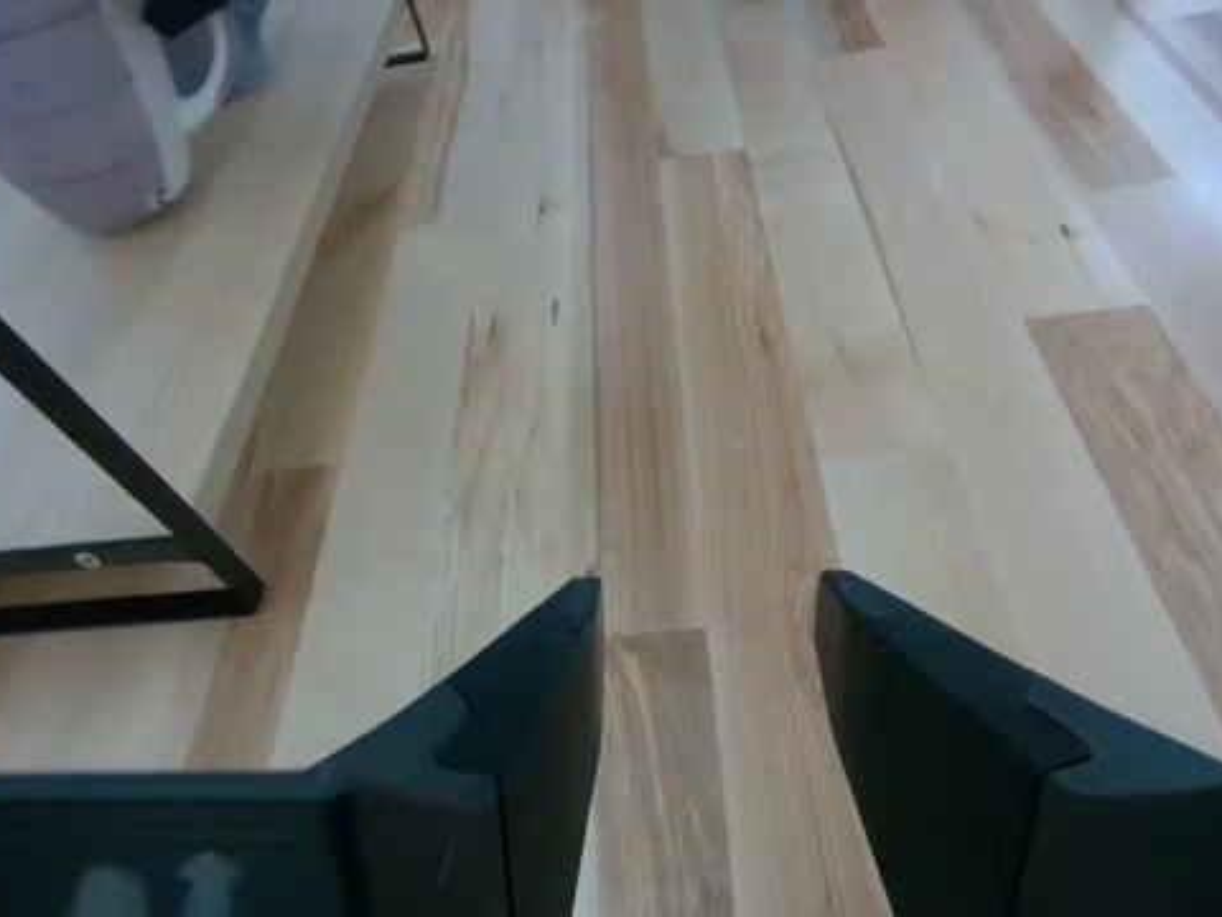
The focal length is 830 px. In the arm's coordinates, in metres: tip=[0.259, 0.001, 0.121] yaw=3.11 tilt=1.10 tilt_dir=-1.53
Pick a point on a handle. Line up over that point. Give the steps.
Handle: pixel (194, 110)
Where the gripper would land: (739, 893)
Gap right in the picture ≈ -0.199 m
Gap up in the picture ≈ 0.279 m
Picture right, in the arm's axes = (cos(yaw), sin(yaw)) = (cos(3.11), sin(3.11)) = (-1.000, 0.032)
Picture up, in the arm's axes = (-sin(yaw), cos(yaw)) = (-0.032, -1.000)
Move = gap right × picture right + gap up × picture up = -0.199 × (-1.000, 0.032) + 0.279 × (-0.032, -1.000) = (0.190, -0.285) m
New position = tip + move = (0.259, 0.001) + (0.190, -0.285) = (0.449, -0.284) m
Distance to move = √(0.190² + (-0.285)²) = 0.343 m
Lined up already (within 0.02 m)? 0.343 ≥ 0.02, so no
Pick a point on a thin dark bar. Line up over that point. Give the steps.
Thin dark bar: pixel (24, 360)
Where the gripper would land: (739, 893)
Gap right in the picture ≈ -0.154 m
Gap up in the picture ≈ 0.085 m
Picture right, in the arm's axes = (cos(yaw), sin(yaw)) = (cos(3.11), sin(3.11)) = (-1.000, 0.032)
Picture up, in the arm's axes = (-sin(yaw), cos(yaw)) = (-0.032, -1.000)
Move = gap right × picture right + gap up × picture up = -0.154 × (-1.000, 0.032) + 0.085 × (-0.032, -1.000) = (0.151, -0.090) m
New position = tip + move = (0.259, 0.001) + (0.151, -0.090) = (0.410, -0.089) m
Distance to move = √(0.151² + (-0.090)²) = 0.176 m
Lined up already (within 0.02 m)? 0.176 ≥ 0.02, so no
